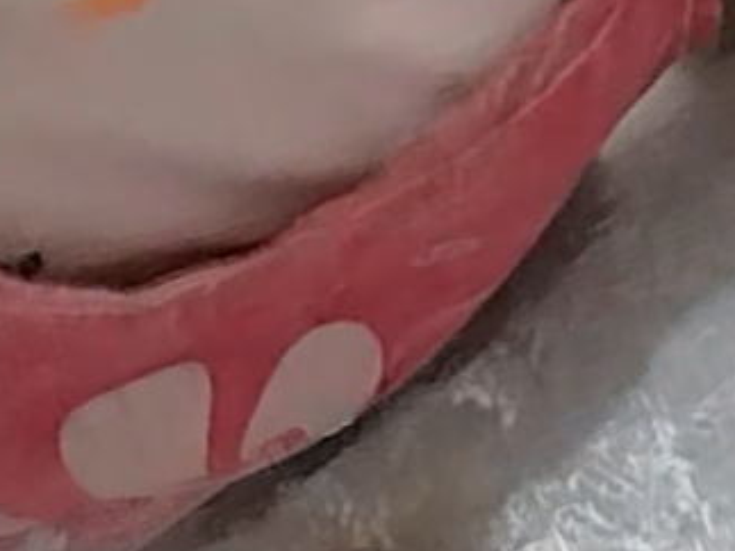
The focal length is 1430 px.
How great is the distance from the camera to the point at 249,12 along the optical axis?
28.3 cm

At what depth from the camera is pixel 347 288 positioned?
36.7cm

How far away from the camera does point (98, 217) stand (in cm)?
30.1

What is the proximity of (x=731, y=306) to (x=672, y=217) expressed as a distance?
0.131 feet

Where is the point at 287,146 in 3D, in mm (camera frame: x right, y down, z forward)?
(-17, -27, 305)

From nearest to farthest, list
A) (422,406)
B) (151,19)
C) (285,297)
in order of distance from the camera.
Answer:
(151,19) → (285,297) → (422,406)

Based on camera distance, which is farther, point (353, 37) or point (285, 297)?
point (285, 297)

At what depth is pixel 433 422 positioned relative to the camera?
47.6cm

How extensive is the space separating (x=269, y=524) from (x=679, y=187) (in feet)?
0.616

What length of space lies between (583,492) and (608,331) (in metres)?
0.058

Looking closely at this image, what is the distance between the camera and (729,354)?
1.570 feet

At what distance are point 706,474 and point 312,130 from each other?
22.2 centimetres

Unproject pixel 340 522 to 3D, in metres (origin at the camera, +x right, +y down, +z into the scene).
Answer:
(-0.009, 0.081, 0.463)

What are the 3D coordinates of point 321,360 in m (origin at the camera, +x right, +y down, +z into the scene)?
(-0.012, 0.024, 0.394)

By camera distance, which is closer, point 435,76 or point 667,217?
point 435,76

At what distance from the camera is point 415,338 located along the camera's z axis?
1.358ft

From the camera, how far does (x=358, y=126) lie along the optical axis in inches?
12.07

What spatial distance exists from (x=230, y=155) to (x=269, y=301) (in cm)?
5.5

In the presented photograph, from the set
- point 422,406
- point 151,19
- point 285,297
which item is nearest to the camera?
point 151,19

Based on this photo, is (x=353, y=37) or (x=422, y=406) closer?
(x=353, y=37)

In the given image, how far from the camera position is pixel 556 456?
1.536ft

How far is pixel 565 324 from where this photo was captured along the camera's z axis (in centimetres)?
48.9

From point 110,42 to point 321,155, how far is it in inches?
2.10
